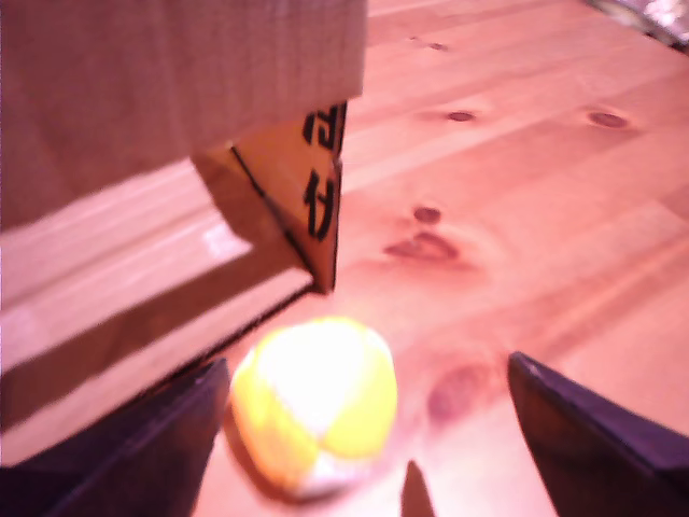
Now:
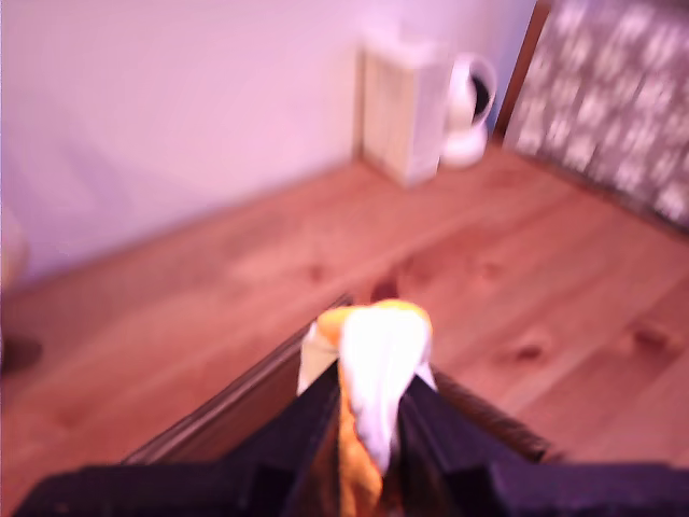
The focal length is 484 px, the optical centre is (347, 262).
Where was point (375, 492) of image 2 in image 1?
moved
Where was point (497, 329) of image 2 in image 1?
[430, 92]
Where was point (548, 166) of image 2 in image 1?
out of view
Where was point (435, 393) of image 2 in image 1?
on the gripper
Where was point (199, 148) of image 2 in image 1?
out of view
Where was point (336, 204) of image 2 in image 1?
out of view
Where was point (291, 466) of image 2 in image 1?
on the gripper
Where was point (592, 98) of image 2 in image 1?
out of view
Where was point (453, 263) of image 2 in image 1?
[395, 37]
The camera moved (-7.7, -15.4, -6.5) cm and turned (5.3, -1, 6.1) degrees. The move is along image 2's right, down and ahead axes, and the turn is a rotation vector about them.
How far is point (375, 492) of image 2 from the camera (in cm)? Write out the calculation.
Match in image 1: it moved, so can't triangulate
Depth ~ 9.9 cm
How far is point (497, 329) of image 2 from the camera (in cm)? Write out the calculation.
Match in image 1: (430, 92)
Lens distortion: small
Without the rotation = (430, 92) rotated by (-5.3, 1, -6.1) degrees = (420, 132)
Parallax in y = 132 - 329 = -197 px
Pixels from centre = 132 - 262 = -130 px
Depth = (focal length * move down - pixels from centre * move ahead) / parallax = (484 * (-15.4) - (-130) * (-6.5)) / (-197) = (-7453.6 - 845) / (-197) = -8298.6 / (-197) = 42.1 cm
